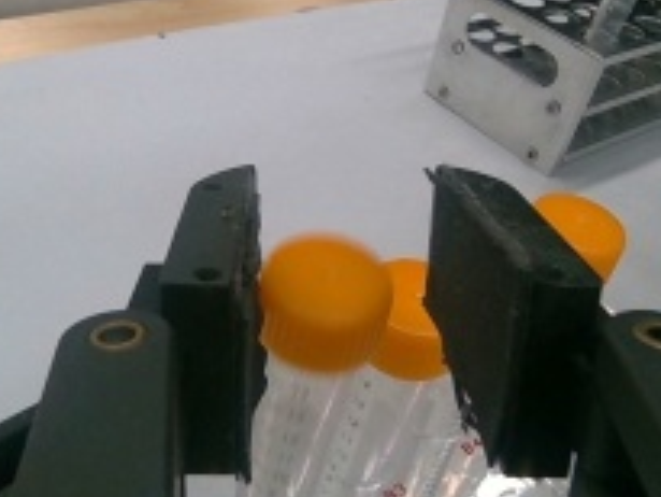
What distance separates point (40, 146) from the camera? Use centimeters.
34.2 centimeters

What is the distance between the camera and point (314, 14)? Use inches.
20.2 inches

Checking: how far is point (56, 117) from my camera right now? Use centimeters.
36.3 centimeters

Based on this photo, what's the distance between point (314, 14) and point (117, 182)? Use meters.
0.247 meters

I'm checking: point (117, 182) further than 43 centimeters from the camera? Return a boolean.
false

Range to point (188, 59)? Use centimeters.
43.1 centimeters

